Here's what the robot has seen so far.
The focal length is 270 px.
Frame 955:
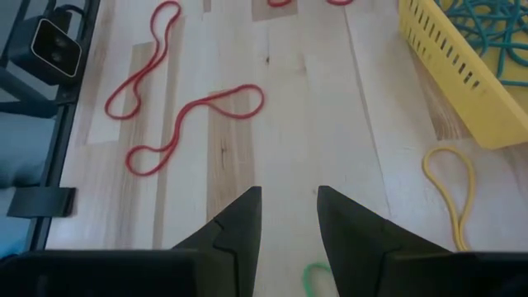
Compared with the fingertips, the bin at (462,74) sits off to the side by 113 mm to the right.
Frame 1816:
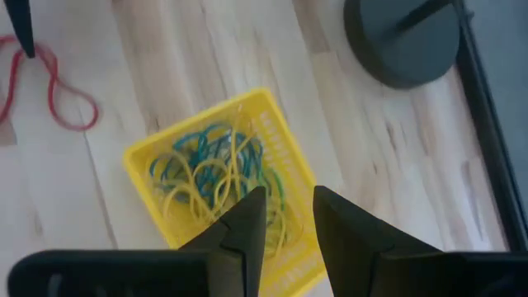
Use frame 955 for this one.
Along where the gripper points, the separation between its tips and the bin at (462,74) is 78 mm.
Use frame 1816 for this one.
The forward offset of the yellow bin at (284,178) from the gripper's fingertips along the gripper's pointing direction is 122 mm.
